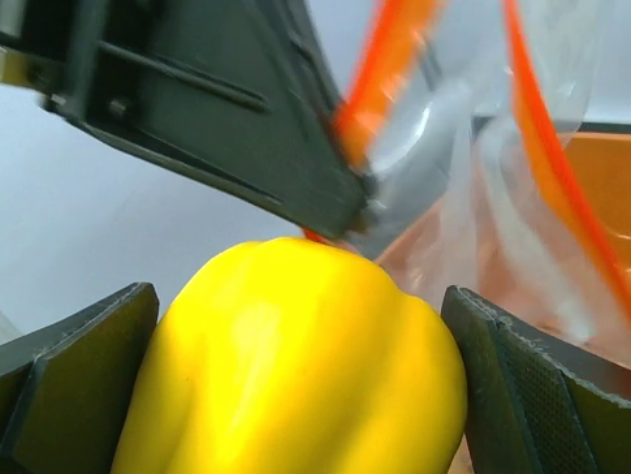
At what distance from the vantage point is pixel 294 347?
9.2 centimetres

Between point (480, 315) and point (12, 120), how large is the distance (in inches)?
27.72

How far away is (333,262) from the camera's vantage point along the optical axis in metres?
0.107

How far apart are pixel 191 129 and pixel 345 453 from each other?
89mm

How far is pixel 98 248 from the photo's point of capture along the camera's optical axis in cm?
74.0

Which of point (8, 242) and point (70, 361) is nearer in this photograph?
point (70, 361)

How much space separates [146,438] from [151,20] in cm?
10.5

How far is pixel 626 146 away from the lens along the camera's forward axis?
410mm

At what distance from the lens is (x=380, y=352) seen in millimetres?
101

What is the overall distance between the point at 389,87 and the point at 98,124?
7.9 cm

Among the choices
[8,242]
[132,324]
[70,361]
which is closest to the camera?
[70,361]

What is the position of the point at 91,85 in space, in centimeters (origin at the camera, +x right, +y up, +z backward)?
(-5.9, 4.0, -13.3)

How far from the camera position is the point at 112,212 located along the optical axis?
2.423ft

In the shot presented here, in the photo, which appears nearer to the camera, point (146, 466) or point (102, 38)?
point (146, 466)

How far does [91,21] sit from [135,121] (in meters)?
0.027

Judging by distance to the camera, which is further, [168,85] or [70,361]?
[168,85]

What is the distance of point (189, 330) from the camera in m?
0.106

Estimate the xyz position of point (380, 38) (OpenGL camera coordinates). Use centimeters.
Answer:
(1.4, 4.3, -11.2)

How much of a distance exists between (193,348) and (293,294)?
0.024 m

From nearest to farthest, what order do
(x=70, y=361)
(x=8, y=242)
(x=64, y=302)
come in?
(x=70, y=361), (x=8, y=242), (x=64, y=302)

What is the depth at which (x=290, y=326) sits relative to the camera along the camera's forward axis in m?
0.094

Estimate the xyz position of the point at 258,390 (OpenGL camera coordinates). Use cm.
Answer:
(-1.0, -2.7, -8.8)

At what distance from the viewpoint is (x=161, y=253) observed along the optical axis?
79.0 centimetres
